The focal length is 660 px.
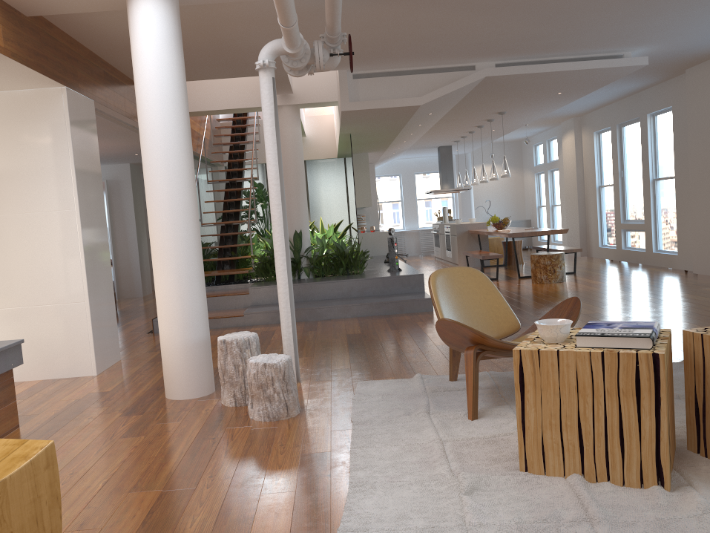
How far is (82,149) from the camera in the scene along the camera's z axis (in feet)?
17.4

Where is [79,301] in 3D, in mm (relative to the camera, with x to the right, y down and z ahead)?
(-2178, 273, 5183)

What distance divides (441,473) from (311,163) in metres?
10.4

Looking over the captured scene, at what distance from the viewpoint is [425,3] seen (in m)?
5.12

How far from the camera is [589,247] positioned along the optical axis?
12.8 m

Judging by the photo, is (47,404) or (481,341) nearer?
(481,341)

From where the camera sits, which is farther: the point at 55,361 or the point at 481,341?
the point at 55,361

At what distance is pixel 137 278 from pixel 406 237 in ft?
25.5

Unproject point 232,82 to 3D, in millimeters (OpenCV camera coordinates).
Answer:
(-1534, -2309, 8234)

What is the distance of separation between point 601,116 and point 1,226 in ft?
33.0

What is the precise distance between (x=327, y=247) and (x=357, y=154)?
378cm

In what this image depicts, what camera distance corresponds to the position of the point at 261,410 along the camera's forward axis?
3.67 m

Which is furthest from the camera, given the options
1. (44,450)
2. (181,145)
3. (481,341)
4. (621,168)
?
(621,168)

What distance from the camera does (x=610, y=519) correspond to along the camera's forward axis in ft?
7.27

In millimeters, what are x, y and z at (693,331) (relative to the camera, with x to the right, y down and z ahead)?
(1390, 267, 2717)

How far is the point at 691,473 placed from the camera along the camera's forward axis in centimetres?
254

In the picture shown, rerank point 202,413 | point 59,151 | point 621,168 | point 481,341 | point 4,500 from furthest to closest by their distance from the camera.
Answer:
1. point 621,168
2. point 59,151
3. point 202,413
4. point 481,341
5. point 4,500

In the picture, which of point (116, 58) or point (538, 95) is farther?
point (538, 95)

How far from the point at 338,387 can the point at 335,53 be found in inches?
91.9

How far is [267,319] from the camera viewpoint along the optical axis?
7.24m

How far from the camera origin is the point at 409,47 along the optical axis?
6450 millimetres

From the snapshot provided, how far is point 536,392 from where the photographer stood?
2.60 metres

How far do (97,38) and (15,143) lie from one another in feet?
3.56
